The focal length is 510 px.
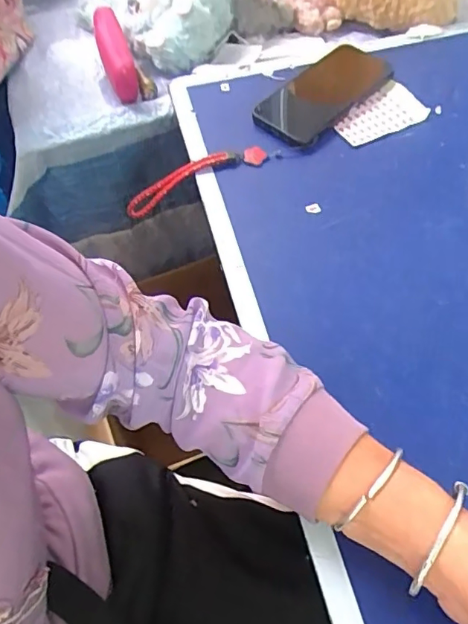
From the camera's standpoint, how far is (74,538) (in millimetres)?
420

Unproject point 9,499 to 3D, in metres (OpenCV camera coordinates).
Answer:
(-0.129, 0.108, 0.290)

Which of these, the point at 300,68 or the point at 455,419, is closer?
the point at 455,419

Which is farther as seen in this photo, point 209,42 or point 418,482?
point 209,42

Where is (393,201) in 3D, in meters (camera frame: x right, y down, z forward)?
(0.157, -0.108, 0.501)

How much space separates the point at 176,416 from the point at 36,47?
59.6cm

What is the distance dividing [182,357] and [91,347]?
0.063 meters

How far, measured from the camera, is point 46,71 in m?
0.663

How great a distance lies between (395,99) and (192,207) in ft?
0.966

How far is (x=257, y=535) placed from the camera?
436 mm

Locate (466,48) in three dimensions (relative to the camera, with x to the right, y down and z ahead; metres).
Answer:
(0.277, -0.313, 0.614)

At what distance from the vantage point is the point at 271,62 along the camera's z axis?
610 millimetres

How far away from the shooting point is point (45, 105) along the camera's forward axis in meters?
0.622

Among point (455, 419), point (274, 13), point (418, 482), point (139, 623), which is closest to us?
point (418, 482)

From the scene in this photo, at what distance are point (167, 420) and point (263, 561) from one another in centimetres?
16.2

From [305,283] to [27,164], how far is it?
0.378 m

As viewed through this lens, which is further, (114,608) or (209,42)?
(209,42)

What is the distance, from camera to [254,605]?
0.408 meters

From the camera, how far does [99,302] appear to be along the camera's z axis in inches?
12.32

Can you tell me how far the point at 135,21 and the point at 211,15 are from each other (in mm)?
96

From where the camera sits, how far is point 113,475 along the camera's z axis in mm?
479

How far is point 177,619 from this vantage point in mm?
424

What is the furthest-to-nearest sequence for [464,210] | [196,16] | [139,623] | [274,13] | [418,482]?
[274,13], [196,16], [464,210], [139,623], [418,482]
